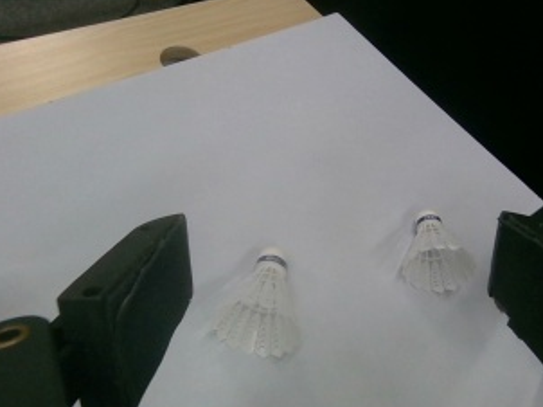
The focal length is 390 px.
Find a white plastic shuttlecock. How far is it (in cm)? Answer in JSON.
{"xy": [256, 323], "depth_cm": 30.2}
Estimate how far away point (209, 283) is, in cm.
30.9
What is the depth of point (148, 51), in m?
0.44
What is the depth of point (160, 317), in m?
0.08
